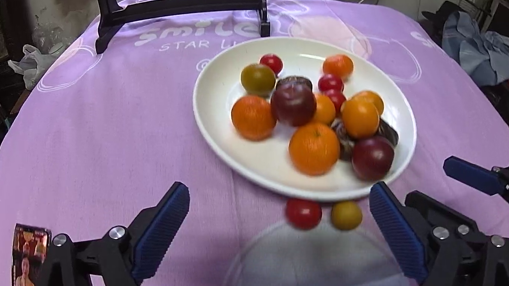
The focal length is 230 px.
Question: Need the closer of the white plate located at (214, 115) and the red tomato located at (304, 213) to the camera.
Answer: the red tomato

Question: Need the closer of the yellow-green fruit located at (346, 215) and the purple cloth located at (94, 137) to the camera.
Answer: the yellow-green fruit

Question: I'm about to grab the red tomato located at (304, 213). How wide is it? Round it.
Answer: approx. 3 centimetres

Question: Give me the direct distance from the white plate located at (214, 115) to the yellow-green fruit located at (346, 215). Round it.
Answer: approx. 16 centimetres

